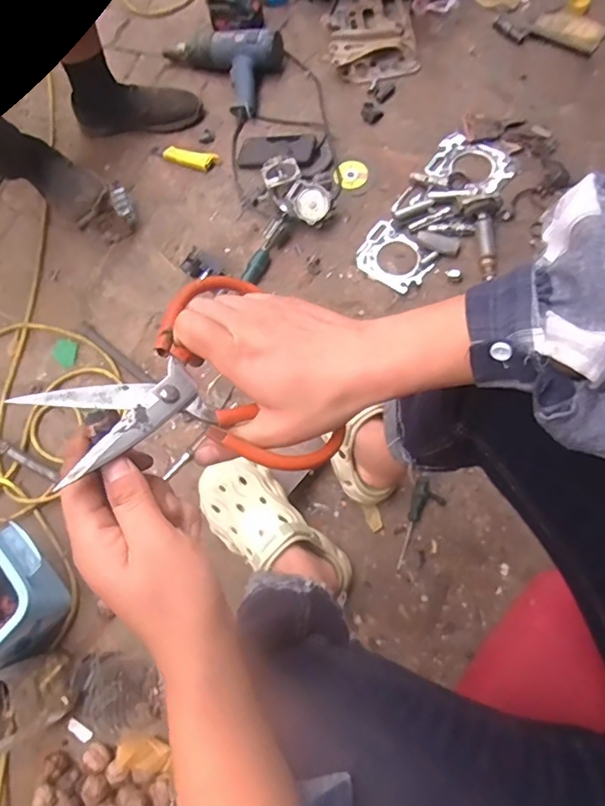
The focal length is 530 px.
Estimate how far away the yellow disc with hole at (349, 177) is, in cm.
102.7
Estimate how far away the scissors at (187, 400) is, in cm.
32.5
